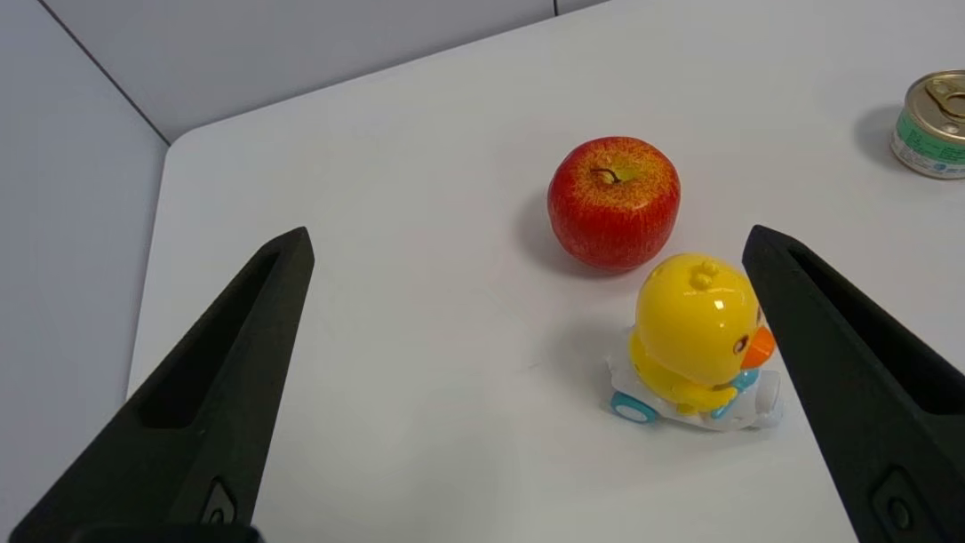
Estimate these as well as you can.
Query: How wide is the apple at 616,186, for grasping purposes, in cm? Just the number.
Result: 7.7
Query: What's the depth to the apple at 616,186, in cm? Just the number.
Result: 33.5
